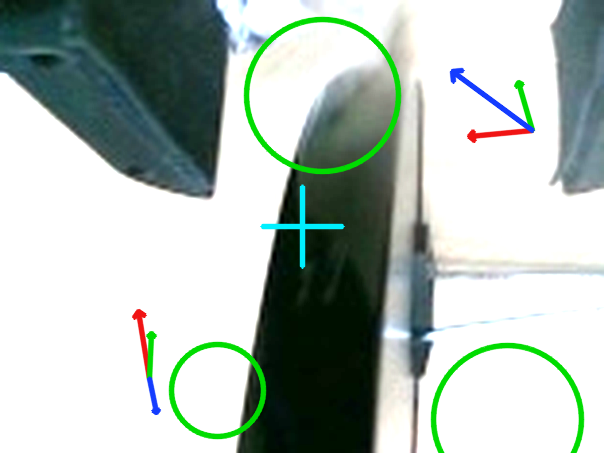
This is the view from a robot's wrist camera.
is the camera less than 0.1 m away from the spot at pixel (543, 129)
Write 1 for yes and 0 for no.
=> 0
